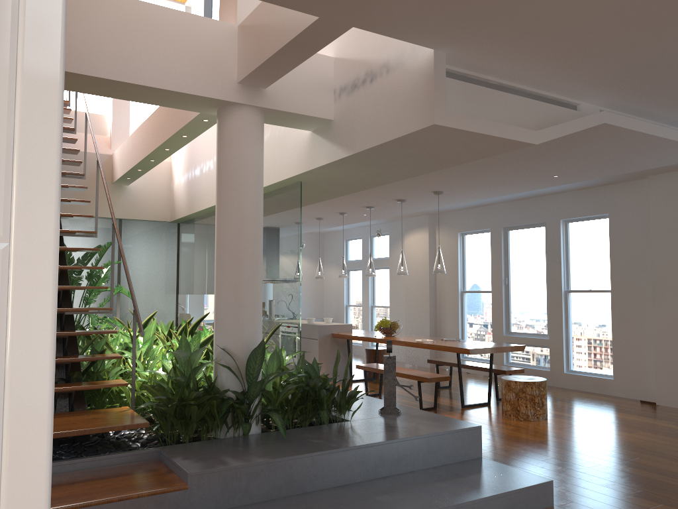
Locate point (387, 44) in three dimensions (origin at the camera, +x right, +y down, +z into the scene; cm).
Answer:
(31, -136, 381)

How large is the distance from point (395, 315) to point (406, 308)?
529 mm

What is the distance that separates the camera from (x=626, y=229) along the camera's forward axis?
24.3 feet

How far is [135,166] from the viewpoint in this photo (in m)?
6.55

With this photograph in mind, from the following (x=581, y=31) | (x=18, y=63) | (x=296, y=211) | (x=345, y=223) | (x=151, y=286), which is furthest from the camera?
(x=345, y=223)

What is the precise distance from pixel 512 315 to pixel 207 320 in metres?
4.70

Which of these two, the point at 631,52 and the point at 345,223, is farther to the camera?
the point at 345,223

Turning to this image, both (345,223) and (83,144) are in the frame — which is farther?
(345,223)

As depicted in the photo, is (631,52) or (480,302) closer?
(631,52)

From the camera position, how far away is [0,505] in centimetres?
39

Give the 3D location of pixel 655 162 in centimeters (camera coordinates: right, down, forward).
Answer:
(298, -86, 553)

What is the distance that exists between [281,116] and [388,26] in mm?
1344

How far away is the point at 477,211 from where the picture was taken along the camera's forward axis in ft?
31.6

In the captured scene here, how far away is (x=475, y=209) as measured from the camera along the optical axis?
381 inches

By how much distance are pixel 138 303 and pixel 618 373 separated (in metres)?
6.26

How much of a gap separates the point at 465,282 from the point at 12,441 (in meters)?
9.86

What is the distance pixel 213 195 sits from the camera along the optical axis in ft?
21.4

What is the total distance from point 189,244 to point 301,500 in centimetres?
501

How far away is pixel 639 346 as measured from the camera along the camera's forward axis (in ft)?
23.7

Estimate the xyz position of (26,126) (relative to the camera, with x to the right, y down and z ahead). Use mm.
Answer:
(-219, -90, 411)

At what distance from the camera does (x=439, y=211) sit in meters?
10.1

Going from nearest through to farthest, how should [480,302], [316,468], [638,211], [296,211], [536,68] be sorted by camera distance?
[316,468], [536,68], [296,211], [638,211], [480,302]

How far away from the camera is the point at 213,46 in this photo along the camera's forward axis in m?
3.88
